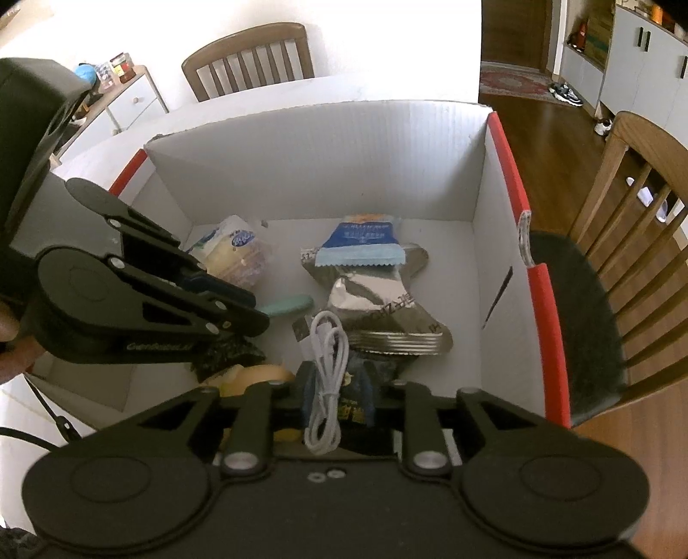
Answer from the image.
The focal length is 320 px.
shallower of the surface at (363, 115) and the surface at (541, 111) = the surface at (363, 115)
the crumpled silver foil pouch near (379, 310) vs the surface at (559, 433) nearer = the surface at (559, 433)
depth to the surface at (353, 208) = 26.1 cm
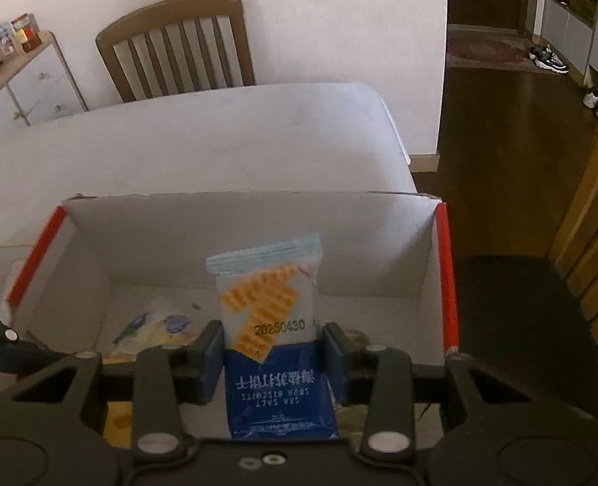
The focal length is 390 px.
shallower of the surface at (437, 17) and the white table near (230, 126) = the white table near (230, 126)
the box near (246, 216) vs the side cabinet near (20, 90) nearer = the box
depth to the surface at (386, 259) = 26.7 cm
